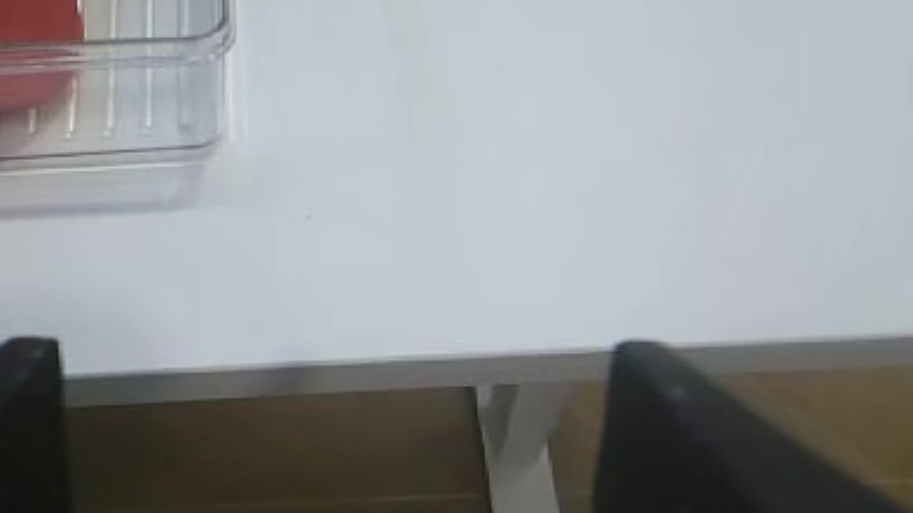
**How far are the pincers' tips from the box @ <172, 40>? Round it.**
21 cm

